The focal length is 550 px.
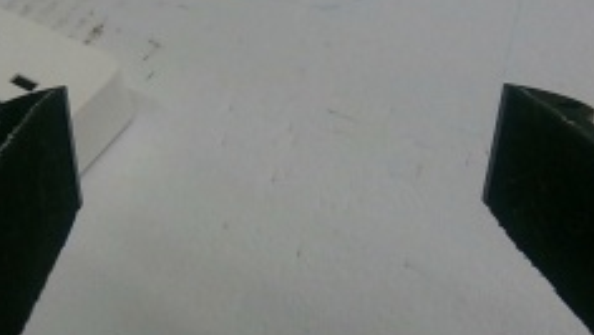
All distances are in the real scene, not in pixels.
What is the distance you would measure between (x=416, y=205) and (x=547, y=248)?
11.5 cm

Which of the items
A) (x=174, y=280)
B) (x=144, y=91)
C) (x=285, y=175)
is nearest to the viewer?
(x=174, y=280)

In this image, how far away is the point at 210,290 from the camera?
18.8cm

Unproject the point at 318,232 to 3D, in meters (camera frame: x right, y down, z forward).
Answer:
(0.007, 0.024, 0.204)

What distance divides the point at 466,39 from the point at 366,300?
14.6 cm

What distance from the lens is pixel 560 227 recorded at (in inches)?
3.76

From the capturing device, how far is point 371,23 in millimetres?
275

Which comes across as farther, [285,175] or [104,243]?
[285,175]

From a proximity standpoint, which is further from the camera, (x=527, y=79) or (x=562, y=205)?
(x=527, y=79)

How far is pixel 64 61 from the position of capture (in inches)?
8.20

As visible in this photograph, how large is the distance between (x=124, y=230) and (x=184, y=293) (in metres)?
0.035

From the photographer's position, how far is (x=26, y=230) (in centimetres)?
8.4

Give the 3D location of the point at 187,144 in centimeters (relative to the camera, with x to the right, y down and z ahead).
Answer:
(-4.6, -1.0, 22.5)

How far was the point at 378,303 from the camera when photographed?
0.621 ft

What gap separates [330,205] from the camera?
0.212m

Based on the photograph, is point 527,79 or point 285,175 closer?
point 285,175

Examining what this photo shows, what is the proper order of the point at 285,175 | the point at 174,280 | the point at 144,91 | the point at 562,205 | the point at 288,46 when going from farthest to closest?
the point at 288,46
the point at 144,91
the point at 285,175
the point at 174,280
the point at 562,205

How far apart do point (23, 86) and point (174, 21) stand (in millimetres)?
94

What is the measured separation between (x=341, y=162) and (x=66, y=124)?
5.42 inches

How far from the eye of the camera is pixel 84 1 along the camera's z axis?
0.914ft

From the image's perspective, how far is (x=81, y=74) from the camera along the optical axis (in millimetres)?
205

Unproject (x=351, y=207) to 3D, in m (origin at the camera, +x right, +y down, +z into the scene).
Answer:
(0.020, 0.015, 0.211)

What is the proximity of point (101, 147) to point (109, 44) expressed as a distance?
0.070 meters
